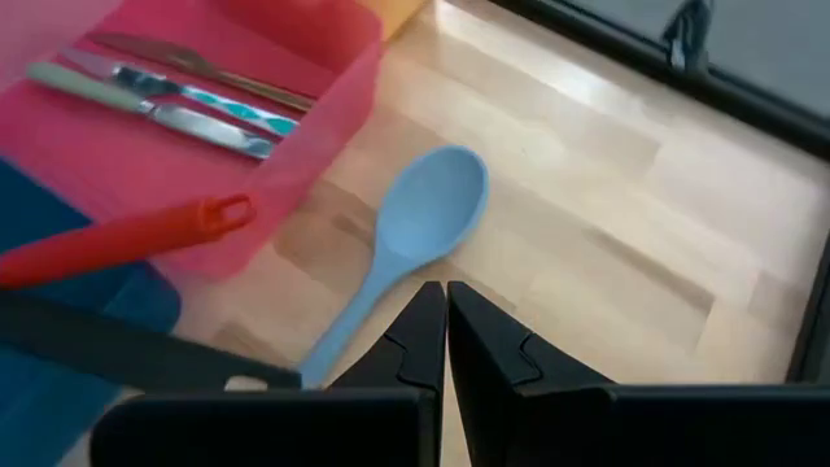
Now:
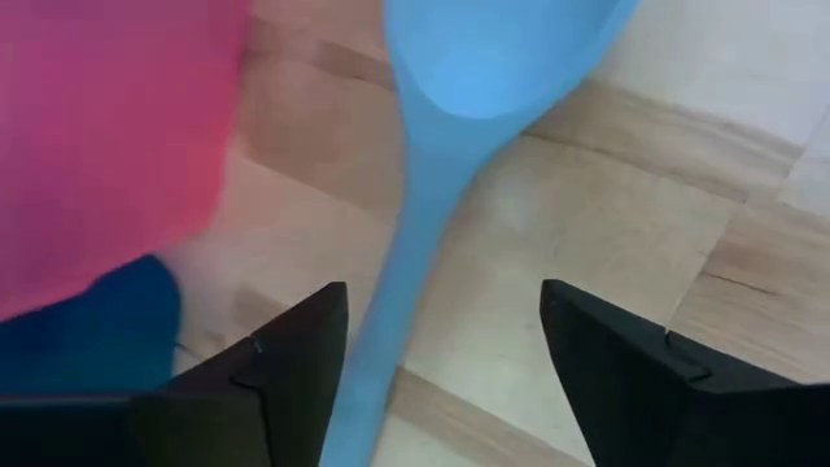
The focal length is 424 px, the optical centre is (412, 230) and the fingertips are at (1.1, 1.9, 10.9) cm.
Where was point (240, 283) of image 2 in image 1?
[233, 314]
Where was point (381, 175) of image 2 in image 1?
[348, 275]
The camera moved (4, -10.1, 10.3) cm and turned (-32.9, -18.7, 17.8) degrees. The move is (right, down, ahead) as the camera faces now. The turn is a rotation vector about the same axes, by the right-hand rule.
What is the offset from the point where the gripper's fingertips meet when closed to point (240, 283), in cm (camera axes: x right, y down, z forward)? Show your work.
Same point in image 1: (233, 314)
Lens distortion: small
Without the rotation = (233, 314) rotated by (32.9, 18.7, -17.8) degrees = (374, 95)
Shift in y = 95 - 283 = -188 px
Pixels from centre = 95 - 230 = -135 px
Depth = (focal length × move down - pixels from centre × move ahead) / shift = (424 × (-10.1) - (-135) × 10.3) / (-188) = (-4282.4 - (-1390.5)) / (-188) = -2891.9 / (-188) = 15.4 cm
Right of the camera = (x - centre x) × depth / focal length = (240 - 412) × 15.4 / 424 = -6.2 cm
Down from the camera = (y - centre y) × depth / focal length = (283 - 230) × 15.4 / 424 = 1.9 cm
From the fingertips = (right, down, depth) - fingertips = (-6.2, 1.9, 15.4) - (1.1, 1.9, 10.9) = (-7.3, 0.0, 4.5) cm
Between the fingers? no
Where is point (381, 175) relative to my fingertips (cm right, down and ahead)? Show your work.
Same point in image 1: (348, 275)
Lens distortion: small
Without the rotation = (348, 275) rotated by (32.9, 18.7, -17.8) degrees = (467, 14)
Shift in y = 14 - 175 = -161 px
Pixels from centre = 14 - 230 = -216 px
Depth = (focal length × move down - pixels from centre × move ahead) / shift = (424 × (-10.1) - (-216) × 10.3) / (-161) = (-4282.4 - (-2224.8)) / (-161) = -2057.6 / (-161) = 12.8 cm
Right of the camera = (x - centre x) × depth / focal length = (381 - 412) × 12.8 / 424 = -0.9 cm
Down from the camera = (y - centre y) × depth / focal length = (175 - 230) × 12.8 / 424 = -1.7 cm
From the fingertips = (right, down, depth) - fingertips = (-0.9, -1.7, 12.8) - (1.1, 1.9, 10.9) = (-2.0, -3.6, 1.9) cm
Between the fingers? no
